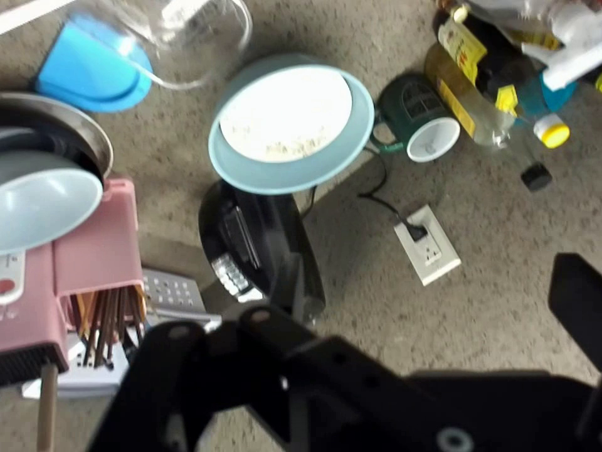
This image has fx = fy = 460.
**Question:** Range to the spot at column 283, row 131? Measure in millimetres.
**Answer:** Approximately 629 mm.

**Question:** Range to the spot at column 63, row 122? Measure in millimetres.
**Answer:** Approximately 543 mm.

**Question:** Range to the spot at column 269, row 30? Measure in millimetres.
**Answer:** Approximately 543 mm.

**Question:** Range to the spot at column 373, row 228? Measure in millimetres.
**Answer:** Approximately 784 mm.

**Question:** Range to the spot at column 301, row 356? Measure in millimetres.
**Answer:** Approximately 92 mm.

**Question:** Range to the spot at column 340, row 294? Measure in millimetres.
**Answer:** Approximately 790 mm.

